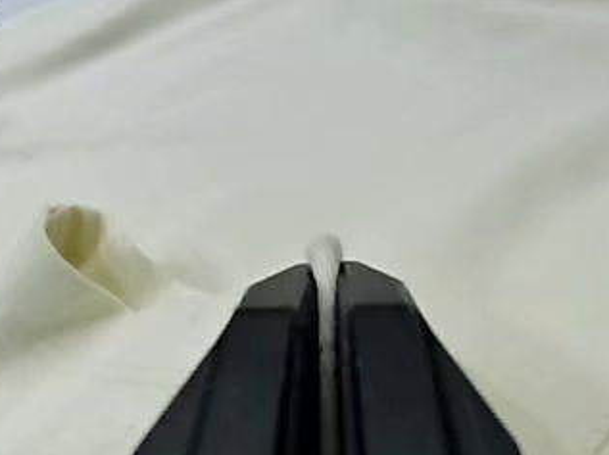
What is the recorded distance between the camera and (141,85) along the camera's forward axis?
284mm

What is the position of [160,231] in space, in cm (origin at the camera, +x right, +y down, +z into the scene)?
(-4.6, 0.2, 19.5)

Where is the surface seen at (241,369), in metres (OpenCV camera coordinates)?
(-0.007, 0.016, 0.067)

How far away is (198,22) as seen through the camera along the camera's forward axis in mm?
325

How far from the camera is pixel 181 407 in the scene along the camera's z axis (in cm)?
6.5

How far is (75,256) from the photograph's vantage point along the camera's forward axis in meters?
0.172

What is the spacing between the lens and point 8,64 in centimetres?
32.4

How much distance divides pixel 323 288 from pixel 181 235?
10.6 centimetres

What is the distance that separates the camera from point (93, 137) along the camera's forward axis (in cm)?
25.7

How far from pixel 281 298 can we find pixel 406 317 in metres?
0.018

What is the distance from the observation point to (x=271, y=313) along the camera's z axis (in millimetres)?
75

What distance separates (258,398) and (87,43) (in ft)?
0.997

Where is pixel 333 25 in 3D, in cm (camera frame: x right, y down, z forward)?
(1.5, -9.6, 28.5)

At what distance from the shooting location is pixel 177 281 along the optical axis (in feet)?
0.561

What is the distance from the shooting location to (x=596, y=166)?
0.174m
